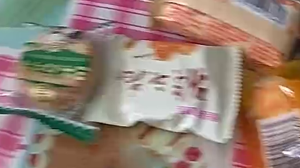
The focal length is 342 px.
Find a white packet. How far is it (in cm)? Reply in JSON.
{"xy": [166, 90], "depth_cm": 18.9}
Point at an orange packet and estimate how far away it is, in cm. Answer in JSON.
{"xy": [291, 148], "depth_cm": 15.3}
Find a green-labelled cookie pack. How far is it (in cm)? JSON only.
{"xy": [56, 68], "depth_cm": 19.9}
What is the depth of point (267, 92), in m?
0.17
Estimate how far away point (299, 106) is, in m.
0.16
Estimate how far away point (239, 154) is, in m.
0.19
